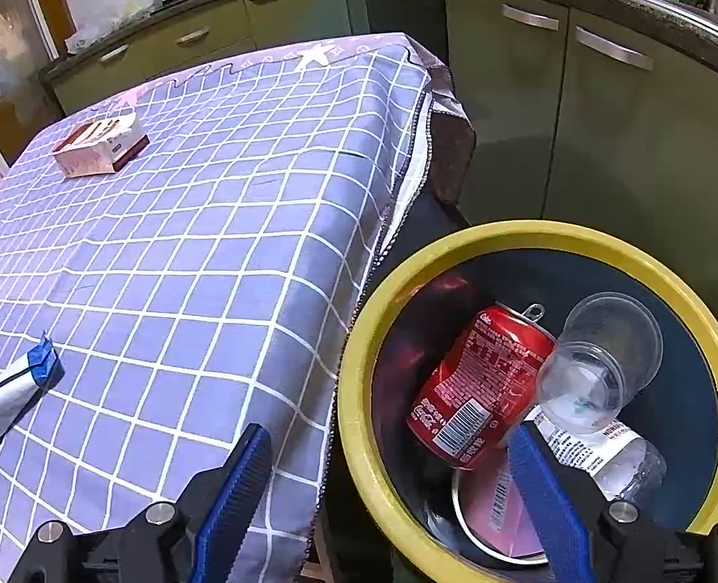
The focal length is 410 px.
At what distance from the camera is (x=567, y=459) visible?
0.20m

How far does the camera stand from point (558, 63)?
0.50m

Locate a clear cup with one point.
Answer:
(595, 370)

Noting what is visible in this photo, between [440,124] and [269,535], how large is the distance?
1.495 feet

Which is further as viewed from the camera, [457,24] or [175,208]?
[457,24]

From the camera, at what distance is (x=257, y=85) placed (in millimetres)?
374

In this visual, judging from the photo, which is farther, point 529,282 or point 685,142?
point 685,142

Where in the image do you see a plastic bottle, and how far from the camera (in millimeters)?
(620, 456), 186 millimeters

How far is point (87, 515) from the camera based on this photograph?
0.404ft

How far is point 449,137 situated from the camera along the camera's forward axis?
480mm

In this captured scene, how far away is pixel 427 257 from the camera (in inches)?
9.55

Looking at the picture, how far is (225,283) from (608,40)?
0.53 metres

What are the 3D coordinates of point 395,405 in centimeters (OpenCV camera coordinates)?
(2.3, 7.4, 25.7)

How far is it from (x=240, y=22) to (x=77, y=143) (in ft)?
4.49

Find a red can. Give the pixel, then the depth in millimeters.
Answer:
[474, 383], 258 millimeters

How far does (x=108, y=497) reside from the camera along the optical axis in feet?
0.42

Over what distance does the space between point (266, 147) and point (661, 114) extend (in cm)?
44.3

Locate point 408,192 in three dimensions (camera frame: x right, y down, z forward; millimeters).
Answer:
(35, -71, 288)

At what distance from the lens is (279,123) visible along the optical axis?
0.995 feet

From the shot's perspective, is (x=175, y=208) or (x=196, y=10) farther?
(x=196, y=10)
